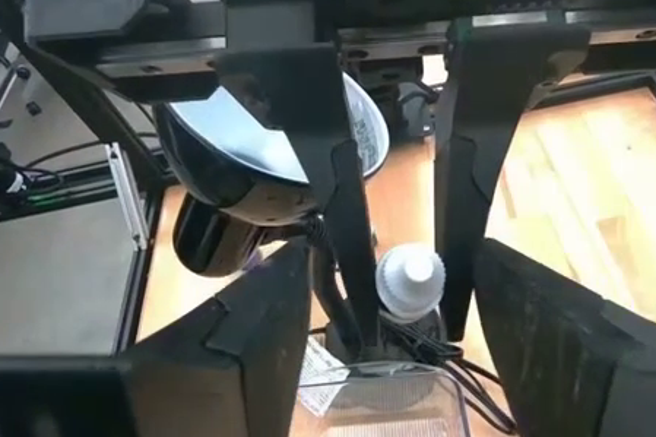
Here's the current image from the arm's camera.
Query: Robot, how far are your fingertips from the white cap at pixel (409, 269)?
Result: 0.6 centimeters
